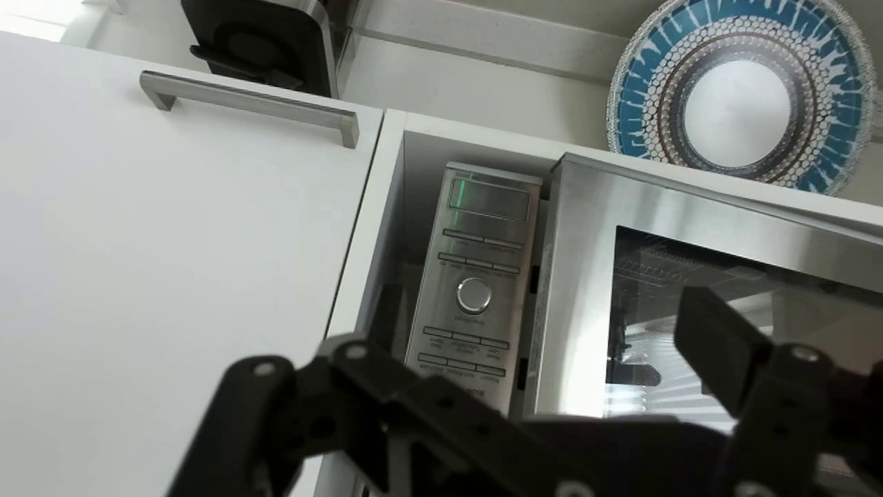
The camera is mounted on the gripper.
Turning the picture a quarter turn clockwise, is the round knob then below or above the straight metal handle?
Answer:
below
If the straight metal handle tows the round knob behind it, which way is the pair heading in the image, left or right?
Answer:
left
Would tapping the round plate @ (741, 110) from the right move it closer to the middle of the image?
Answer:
yes
